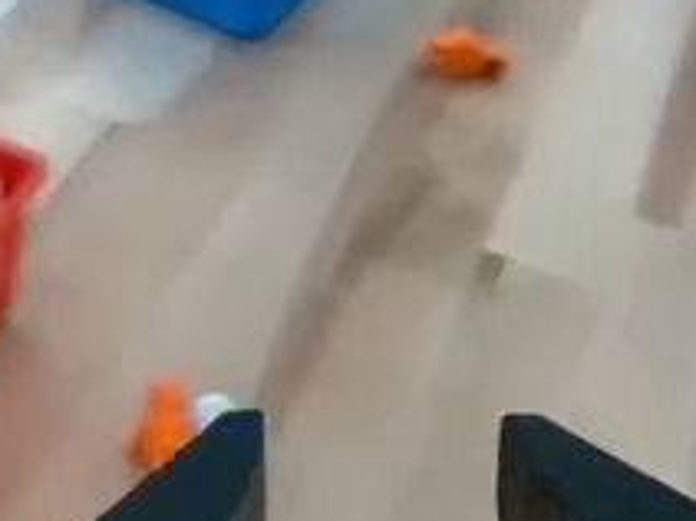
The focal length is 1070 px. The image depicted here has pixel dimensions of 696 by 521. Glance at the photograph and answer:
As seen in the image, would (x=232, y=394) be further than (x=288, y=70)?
No

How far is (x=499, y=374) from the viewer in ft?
1.111

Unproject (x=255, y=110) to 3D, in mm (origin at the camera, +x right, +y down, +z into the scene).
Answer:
(-36, -58, 412)

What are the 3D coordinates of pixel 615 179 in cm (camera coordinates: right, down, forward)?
(10.0, -3.0, 40.8)

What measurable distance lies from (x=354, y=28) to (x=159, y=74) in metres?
0.088

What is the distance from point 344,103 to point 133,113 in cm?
8.2

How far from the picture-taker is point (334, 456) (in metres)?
0.311

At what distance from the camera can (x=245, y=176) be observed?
15.23 inches

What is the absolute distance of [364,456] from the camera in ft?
1.026

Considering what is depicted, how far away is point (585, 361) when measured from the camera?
0.347 meters

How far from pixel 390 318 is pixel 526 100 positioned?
13.2 cm

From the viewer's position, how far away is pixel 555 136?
42.1 cm

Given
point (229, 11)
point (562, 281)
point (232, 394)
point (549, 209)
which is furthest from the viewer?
point (229, 11)

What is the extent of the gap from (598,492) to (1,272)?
24.8cm

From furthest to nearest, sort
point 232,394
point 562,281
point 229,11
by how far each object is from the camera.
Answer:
point 229,11, point 562,281, point 232,394

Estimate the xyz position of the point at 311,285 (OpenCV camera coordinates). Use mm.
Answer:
(-13, 8, 354)

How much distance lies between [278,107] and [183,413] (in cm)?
15.3

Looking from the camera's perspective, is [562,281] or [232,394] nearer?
[232,394]

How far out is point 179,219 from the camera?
369mm

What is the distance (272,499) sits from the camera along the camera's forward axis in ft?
0.983

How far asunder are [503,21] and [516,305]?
162 mm

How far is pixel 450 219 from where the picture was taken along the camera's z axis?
0.384 metres
